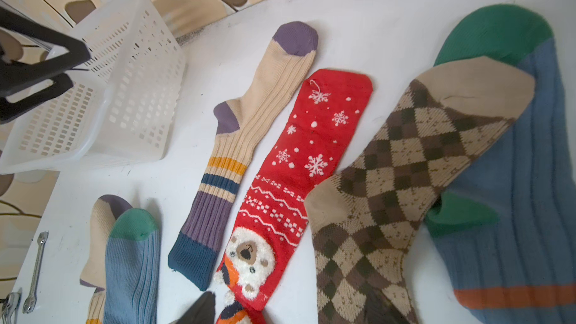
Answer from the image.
(1) Suppose an object were set at the exact midpoint of the argyle sock @ <406, 155> and the blue-grey sock @ <520, 194>. Would it show up right of the argyle sock @ <406, 155> in the image?
Solution: yes
(2) In a swap of the argyle sock @ <406, 155> and the blue-grey sock @ <520, 194>, is the blue-grey sock @ <520, 194>'s trip across the image toward the left or right?
Solution: left
